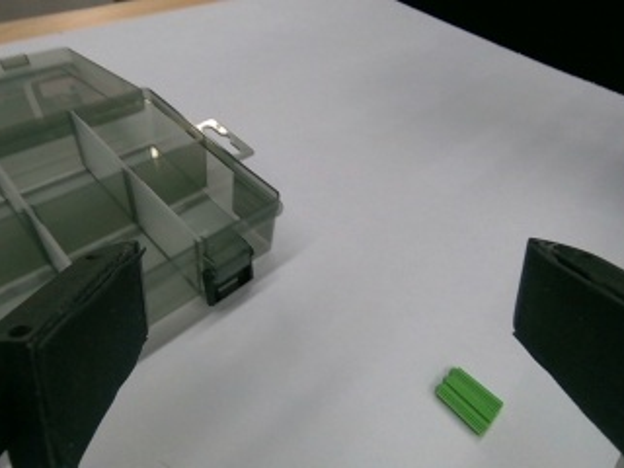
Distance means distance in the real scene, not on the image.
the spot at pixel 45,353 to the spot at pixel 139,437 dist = 12.9 cm
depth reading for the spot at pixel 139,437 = 16.3 cm
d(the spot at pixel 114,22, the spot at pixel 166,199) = 28.0 cm
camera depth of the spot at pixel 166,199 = 23.8 cm
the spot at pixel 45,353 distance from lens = 5.6 cm
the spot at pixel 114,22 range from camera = 40.8 cm
